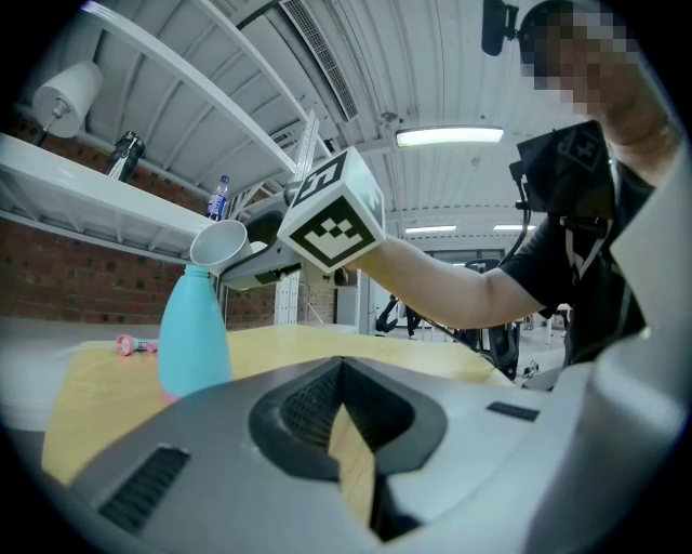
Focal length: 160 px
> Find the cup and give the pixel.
(220, 245)
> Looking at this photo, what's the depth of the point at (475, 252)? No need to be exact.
The z-distance from the camera to the point at (475, 252) is 442cm.
